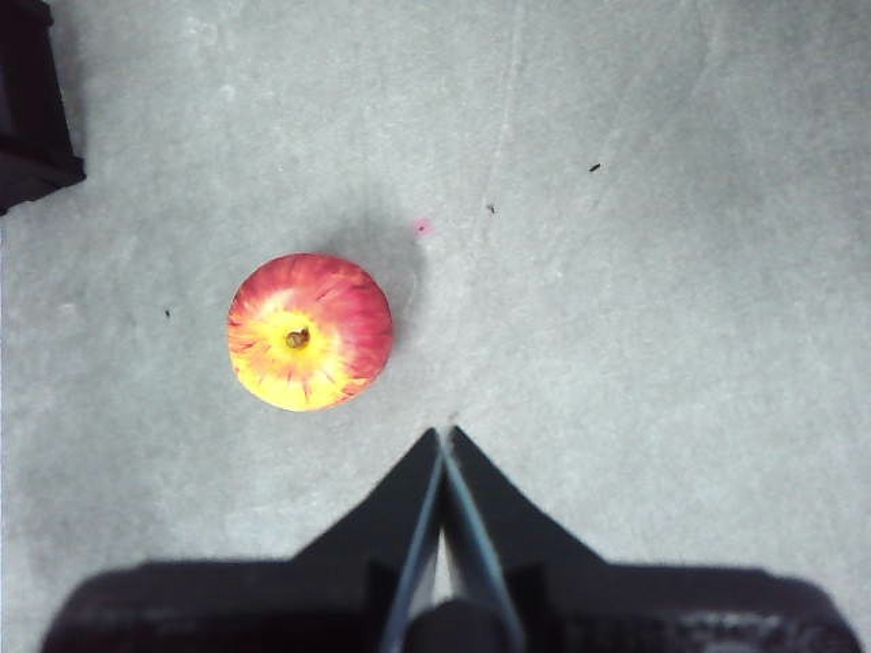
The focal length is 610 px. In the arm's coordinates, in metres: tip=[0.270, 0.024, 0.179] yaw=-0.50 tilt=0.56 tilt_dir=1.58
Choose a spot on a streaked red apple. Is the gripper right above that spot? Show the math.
Streaked red apple: pixel (309, 332)
Spot straight below the gripper: (547, 417)
Gap right in the image ~ -0.096 m
Gap up in the image ~ 0.036 m
Image right, in the arm's axes = (cos(yaw), sin(yaw)) = (cos(-0.50), sin(-0.50)) = (0.878, -0.479)
Image up, in the arm's axes = (-sin(yaw), cos(yaw)) = (0.479, 0.878)
Move = gap right * image right + gap up * image up = -0.096 * (0.878, -0.479) + 0.036 * (0.479, 0.878) = (-0.067, 0.078) m
Target = tip + move = (0.270, 0.024) + (-0.067, 0.078) = (0.203, 0.102) m
Distance to move = sqrt((-0.067)**2 + 0.078**2) = 0.103 m
Lined up (within 0.02 m)? 0.103 >= 0.02, so no
